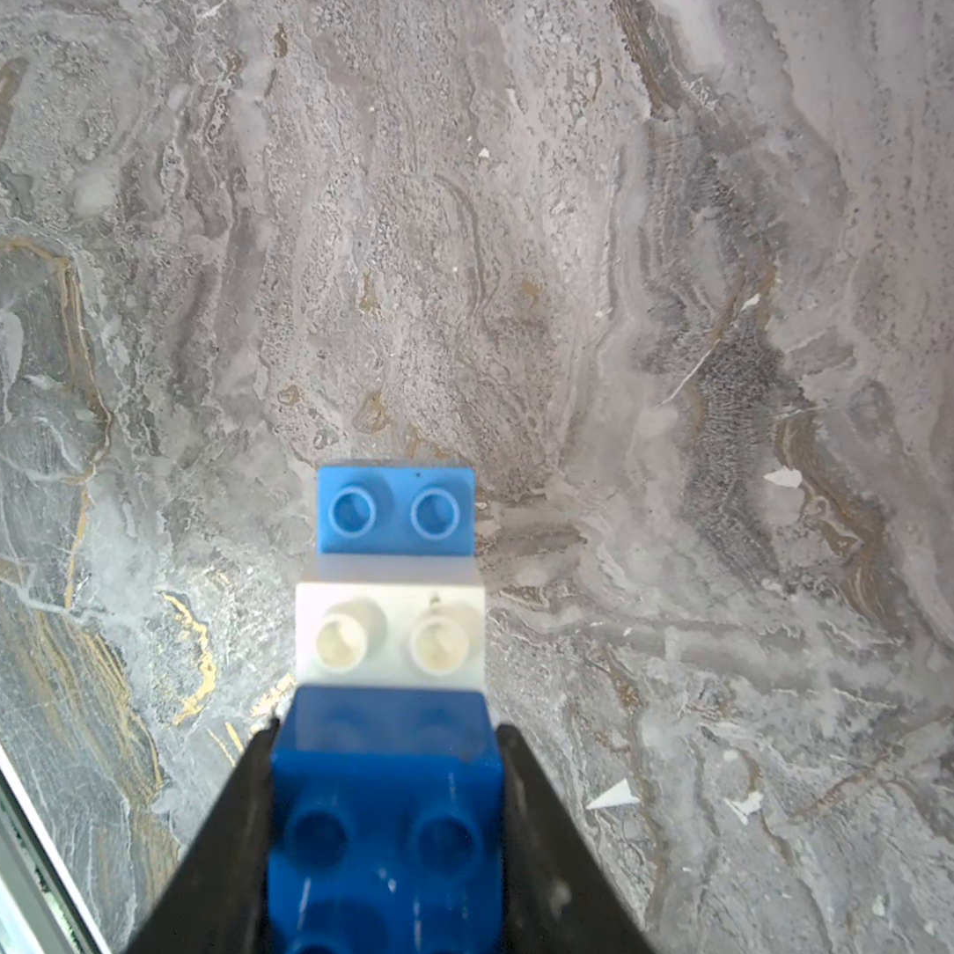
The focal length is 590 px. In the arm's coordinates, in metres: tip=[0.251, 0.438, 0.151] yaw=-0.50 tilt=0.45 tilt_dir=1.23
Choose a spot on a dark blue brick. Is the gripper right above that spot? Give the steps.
Dark blue brick: at (382, 831)
Going straight down, the gripper lands at: (393, 765)
Error right in the image ≈ 0.000 m
Error up in the image ≈ 0.001 m
Image right, in the arm's axes = (cos(yaw), sin(yaw)) = (cos(-0.50), sin(-0.50)) = (0.878, -0.479)
Image up, in the arm's axes = (-sin(yaw), cos(yaw)) = (0.479, 0.878)
Move = error right × image right + error up × image up = 0.000 × (0.878, -0.479) + 0.001 × (0.479, 0.878) = (0.000, 0.001) m
New position = tip + move = (0.251, 0.438) + (0.000, 0.001) = (0.251, 0.439) m
Distance to move = √(0.000² + 0.001²) = 0.001 m
Lined up (within 0.02 m)? 0.001 < 0.02, so yes
